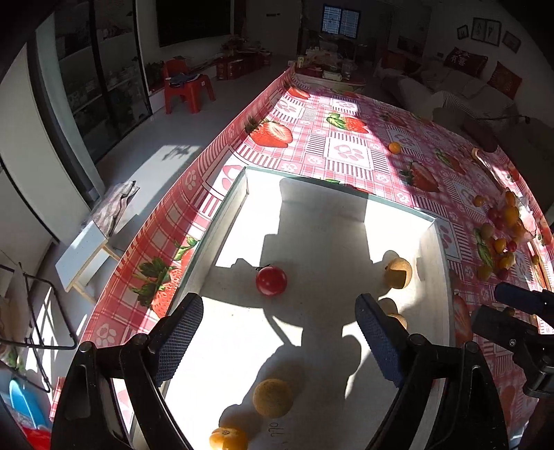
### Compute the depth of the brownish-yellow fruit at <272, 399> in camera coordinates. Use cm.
9.9 cm

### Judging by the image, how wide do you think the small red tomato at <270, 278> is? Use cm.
2.2 cm

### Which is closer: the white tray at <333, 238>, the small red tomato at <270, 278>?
The small red tomato

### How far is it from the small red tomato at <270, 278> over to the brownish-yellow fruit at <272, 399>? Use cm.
8.2 cm

